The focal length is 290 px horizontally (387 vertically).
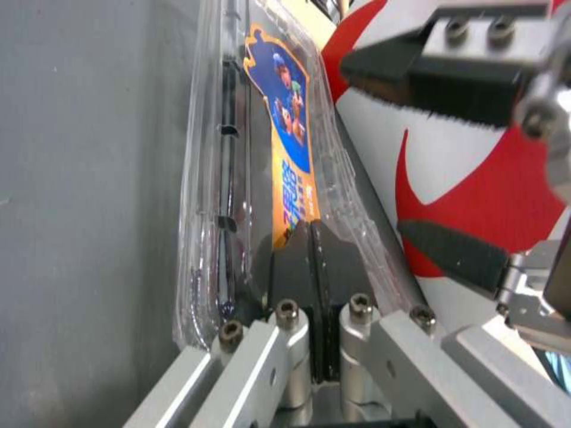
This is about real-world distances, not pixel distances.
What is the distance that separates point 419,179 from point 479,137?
4.9cm

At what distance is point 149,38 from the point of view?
133 millimetres

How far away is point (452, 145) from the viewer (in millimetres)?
216

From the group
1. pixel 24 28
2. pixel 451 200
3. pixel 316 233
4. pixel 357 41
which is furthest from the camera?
pixel 357 41

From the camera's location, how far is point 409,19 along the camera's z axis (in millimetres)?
255

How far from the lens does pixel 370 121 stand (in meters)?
0.29

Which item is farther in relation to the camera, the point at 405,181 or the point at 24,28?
the point at 405,181

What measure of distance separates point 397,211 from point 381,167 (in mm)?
36

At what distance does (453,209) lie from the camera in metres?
0.21

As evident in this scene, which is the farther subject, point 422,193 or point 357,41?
point 357,41

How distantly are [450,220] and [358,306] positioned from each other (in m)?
0.15

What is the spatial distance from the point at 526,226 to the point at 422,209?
0.229 feet

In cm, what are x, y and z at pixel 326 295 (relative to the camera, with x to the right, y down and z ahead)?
(1.6, 2.2, 11.0)

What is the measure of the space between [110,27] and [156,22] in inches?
1.03

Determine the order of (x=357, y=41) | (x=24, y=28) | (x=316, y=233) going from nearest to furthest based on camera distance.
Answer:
(x=24, y=28) → (x=316, y=233) → (x=357, y=41)

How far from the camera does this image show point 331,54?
0.33 meters

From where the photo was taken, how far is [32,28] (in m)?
0.09

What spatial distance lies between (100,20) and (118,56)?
0.01m

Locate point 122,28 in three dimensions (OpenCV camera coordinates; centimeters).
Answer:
(-6.9, -6.1, 12.1)

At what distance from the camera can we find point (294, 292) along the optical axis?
0.11m

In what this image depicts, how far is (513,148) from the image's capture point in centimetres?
18.8

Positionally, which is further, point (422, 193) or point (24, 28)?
point (422, 193)

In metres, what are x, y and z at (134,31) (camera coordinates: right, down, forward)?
(-0.066, -0.062, 0.126)
